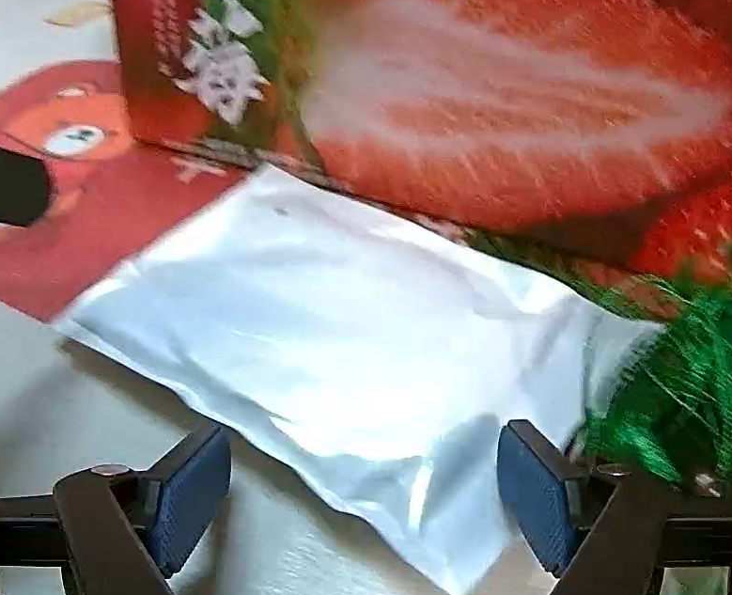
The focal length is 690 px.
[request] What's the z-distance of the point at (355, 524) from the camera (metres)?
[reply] 0.153 m
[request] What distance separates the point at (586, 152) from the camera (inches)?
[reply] 8.5 in
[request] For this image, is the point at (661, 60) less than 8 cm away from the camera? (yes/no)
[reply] no
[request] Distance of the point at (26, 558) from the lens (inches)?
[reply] 3.2 in
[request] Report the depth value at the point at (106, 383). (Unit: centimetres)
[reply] 19.8 cm
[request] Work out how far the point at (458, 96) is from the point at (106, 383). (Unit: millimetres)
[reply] 144 mm
